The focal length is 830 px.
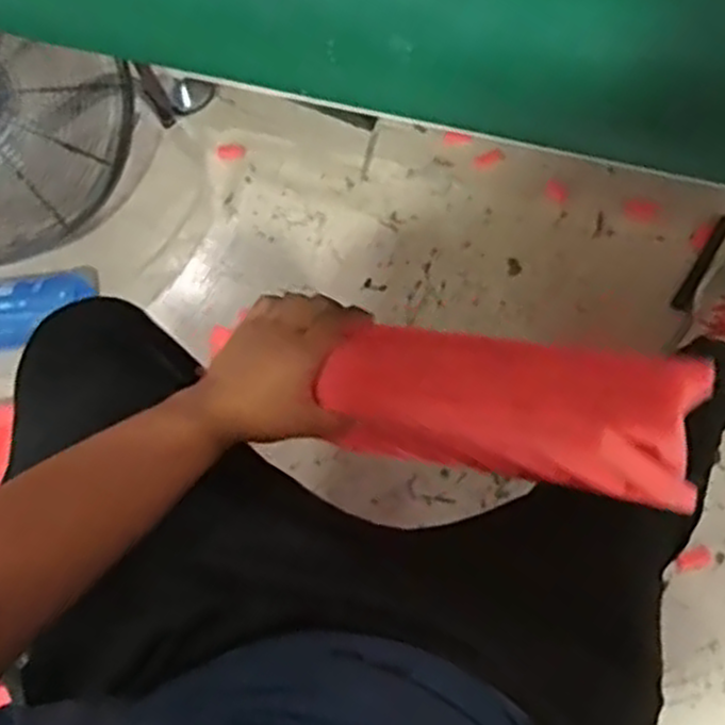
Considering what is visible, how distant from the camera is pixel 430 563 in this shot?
0.755 meters

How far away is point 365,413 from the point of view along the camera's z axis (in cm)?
69.4

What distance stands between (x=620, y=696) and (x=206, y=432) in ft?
1.355

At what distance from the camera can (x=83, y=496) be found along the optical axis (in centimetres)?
53.6

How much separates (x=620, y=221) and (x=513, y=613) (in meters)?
0.787

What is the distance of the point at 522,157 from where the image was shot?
136.6 centimetres

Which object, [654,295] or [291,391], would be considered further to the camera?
[654,295]

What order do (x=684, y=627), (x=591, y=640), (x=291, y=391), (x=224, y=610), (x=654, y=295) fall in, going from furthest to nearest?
1. (x=654, y=295)
2. (x=684, y=627)
3. (x=591, y=640)
4. (x=291, y=391)
5. (x=224, y=610)

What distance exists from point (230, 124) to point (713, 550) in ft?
3.327

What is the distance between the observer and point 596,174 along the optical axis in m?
1.342

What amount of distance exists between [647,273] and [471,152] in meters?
0.345

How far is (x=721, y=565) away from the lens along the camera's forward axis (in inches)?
46.66

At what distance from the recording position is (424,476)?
4.038 feet

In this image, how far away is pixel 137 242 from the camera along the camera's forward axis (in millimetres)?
1370

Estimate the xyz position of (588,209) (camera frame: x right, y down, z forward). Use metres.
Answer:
(0.359, -0.244, 1.336)

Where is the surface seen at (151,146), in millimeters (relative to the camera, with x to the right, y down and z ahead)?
(-355, -364, 1407)

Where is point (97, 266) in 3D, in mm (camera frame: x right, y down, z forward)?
(-438, -158, 1371)

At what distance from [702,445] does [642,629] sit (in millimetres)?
372

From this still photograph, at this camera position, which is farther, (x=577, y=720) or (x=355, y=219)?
(x=355, y=219)

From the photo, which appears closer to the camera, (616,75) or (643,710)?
(616,75)

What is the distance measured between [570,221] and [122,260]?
727 millimetres

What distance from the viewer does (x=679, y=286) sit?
1.292 m

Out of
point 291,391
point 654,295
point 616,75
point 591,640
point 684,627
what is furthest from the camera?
point 654,295
